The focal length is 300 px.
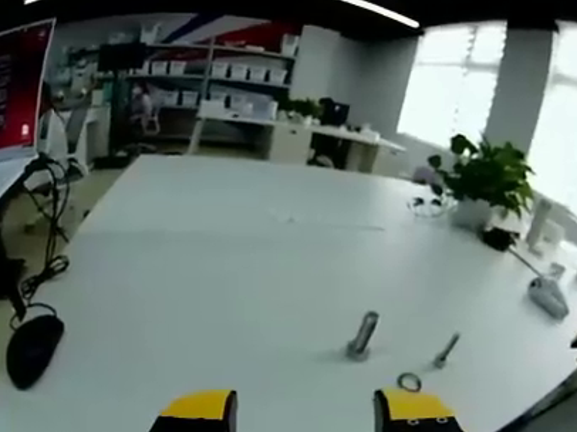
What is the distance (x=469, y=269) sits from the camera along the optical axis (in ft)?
2.155

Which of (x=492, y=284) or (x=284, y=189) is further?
(x=284, y=189)

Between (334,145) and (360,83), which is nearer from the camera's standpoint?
(334,145)

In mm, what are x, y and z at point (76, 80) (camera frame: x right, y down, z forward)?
(-3327, -2285, 3526)

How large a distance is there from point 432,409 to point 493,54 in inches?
164.59

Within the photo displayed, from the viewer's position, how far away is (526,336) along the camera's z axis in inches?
16.73

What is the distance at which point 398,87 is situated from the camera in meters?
4.674

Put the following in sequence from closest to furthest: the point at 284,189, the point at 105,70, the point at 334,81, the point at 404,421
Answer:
the point at 404,421
the point at 284,189
the point at 105,70
the point at 334,81

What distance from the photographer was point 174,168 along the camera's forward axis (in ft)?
3.298

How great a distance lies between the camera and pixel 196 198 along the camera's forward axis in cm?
77.3

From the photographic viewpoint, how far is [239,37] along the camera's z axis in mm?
4863

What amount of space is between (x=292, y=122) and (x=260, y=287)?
3289 millimetres

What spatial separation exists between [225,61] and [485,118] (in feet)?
14.172

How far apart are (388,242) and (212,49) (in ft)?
17.488

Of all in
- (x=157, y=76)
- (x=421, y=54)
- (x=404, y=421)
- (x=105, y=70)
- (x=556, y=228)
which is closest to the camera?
(x=404, y=421)

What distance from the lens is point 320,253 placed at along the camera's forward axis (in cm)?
59.8

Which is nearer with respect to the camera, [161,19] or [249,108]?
[249,108]

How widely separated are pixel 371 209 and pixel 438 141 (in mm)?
3509

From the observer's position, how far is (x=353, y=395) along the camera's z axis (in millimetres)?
295

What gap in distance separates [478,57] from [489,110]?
0.864 m

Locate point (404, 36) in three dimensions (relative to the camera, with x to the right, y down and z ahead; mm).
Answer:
(2034, -3379, 4517)

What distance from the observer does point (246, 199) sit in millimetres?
818

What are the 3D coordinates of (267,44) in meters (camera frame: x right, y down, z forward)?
(-0.412, -3.289, 5.078)
